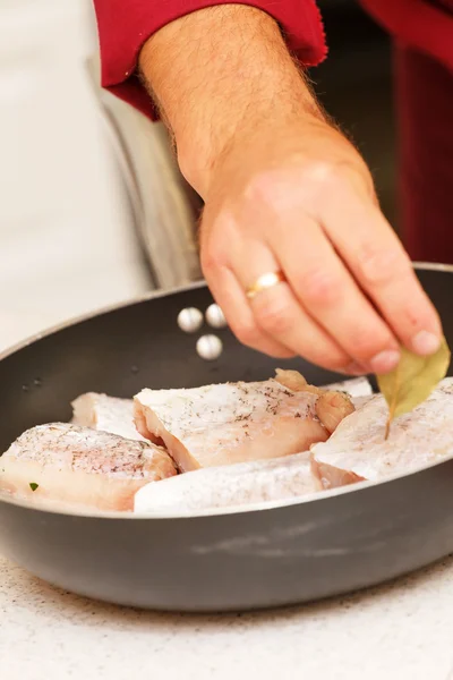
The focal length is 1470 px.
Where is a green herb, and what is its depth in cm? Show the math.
Pixel: (412, 381)
Opposite edges: (385, 438), (447, 346)
Apparent span = √((447 − 385)² + (438 − 346)²) = 111 px
Actual span ≈ 5.0 cm
Depth = focal length × actual span / apparent span = 1470 × 5.0 / 111 = 66.2 cm
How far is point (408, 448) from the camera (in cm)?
70.5
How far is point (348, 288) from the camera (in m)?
0.623
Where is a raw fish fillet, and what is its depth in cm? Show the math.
Pixel: (230, 423)
Opposite edges: (135, 421), (323, 425)
Apparent span = √((323 − 135)² + (425 − 421)²) = 188 px
Actual span ≈ 10.0 cm
Depth = focal length × actual span / apparent span = 1470 × 10.0 / 188 = 78.2 cm
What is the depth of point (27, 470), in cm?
75.8
